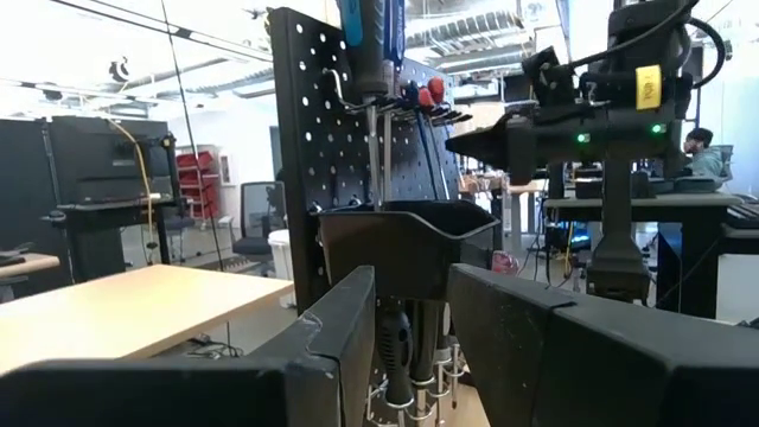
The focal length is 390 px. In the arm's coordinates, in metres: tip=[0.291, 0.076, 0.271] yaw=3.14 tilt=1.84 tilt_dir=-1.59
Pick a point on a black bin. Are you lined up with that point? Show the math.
Black bin: pixel (425, 235)
Where the gripper would land if it went straight down: below the image
Offset right in the image ≈ 0.014 m
Offset up in the image ≈ 0.114 m
Image right, in the arm's axes = (cos(yaw), sin(yaw)) = (cos(3.14), sin(3.14)) = (-1.000, 0.002)
Image up, in the arm's axes = (-sin(yaw), cos(yaw)) = (-0.002, -1.000)
Move = offset right × image right + offset up × image up = 0.014 × (-1.000, 0.002) + 0.114 × (-0.002, -1.000) = (-0.014, -0.114) m
Target = tip + move = (0.291, 0.076) + (-0.014, -0.114) = (0.277, -0.038) m
Length of the move = √((-0.014)² + (-0.114)²) = 0.115 m
Lined up (within 0.02 m)? 0.115 ≥ 0.02, so no
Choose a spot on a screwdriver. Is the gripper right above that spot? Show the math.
Screwdriver: pixel (364, 64)
Where the gripper would land if it went straight down: below the image
Offset right in the image ≈ -0.016 m
Offset up in the image ≈ 0.196 m
Image right, in the arm's axes = (cos(yaw), sin(yaw)) = (cos(3.14), sin(3.14)) = (-1.000, 0.002)
Image up, in the arm's axes = (-sin(yaw), cos(yaw)) = (-0.002, -1.000)
Move = offset right × image right + offset up × image up = -0.016 × (-1.000, 0.002) + 0.196 × (-0.002, -1.000) = (0.016, -0.196) m
Target = tip + move = (0.291, 0.076) + (0.016, -0.196) = (0.307, -0.120) m
Length of the move = √(0.016² + (-0.196)²) = 0.197 m
Lined up (within 0.02 m)? 0.197 ≥ 0.02, so no
